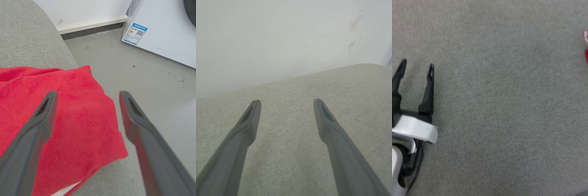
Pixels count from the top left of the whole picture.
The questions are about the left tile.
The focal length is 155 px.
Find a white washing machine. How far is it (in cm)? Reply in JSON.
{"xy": [169, 46], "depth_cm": 79.3}
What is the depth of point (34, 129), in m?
0.076
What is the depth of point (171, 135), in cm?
68.2
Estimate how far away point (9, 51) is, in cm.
22.7
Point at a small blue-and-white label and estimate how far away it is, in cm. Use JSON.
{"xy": [135, 33], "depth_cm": 76.7}
